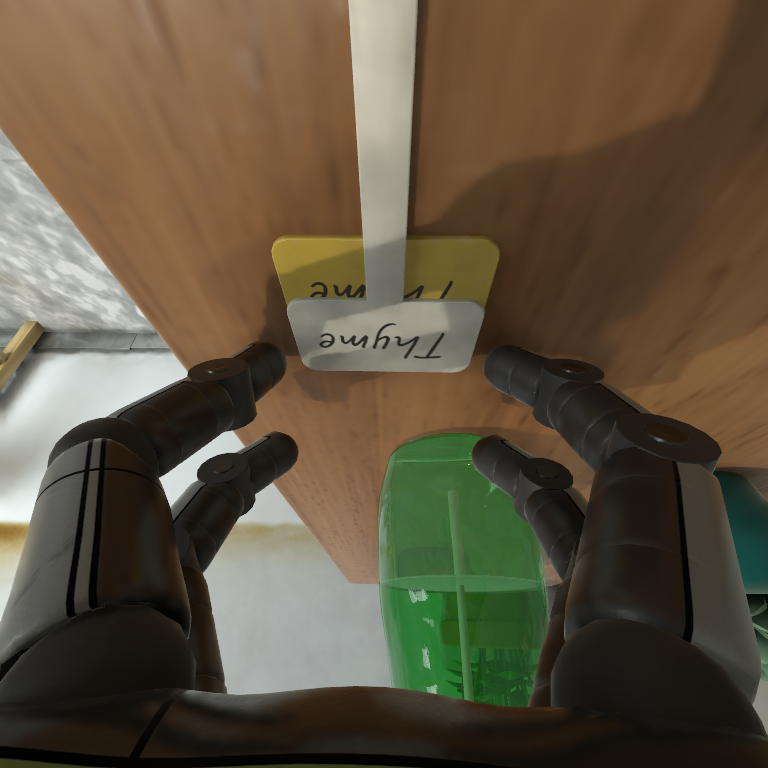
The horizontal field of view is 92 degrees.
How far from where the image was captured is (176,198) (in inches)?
3.54

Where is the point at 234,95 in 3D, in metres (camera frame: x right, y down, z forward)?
(-0.029, -0.056, 0.072)

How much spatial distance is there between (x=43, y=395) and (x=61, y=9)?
5.288 feet

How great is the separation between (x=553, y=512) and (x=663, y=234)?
80 millimetres

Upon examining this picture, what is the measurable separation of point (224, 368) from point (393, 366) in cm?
6.0

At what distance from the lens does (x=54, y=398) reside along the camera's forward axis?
1.24 metres

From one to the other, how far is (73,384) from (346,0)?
1608mm

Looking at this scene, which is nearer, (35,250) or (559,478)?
(559,478)

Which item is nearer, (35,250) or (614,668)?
(614,668)

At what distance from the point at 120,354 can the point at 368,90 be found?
159.1cm

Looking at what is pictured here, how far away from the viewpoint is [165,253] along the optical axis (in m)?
0.10

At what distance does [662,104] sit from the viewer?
72mm

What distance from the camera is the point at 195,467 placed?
109.8cm

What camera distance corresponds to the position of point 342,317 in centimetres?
11.7

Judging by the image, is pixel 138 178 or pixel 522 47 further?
pixel 138 178

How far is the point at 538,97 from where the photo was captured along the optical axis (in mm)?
71

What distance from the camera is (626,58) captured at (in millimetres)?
66

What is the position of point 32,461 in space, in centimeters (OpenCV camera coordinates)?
(-105.8, 23.3, 111.3)

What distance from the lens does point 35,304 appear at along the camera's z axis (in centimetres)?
127.3

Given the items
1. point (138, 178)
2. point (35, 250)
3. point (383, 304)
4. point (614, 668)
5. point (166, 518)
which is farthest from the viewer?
point (35, 250)

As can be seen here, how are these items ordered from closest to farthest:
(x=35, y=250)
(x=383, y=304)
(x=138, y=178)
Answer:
(x=138, y=178), (x=383, y=304), (x=35, y=250)

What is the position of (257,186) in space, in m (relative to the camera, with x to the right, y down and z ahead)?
(-0.030, -0.047, 0.087)

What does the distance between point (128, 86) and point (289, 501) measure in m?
0.28
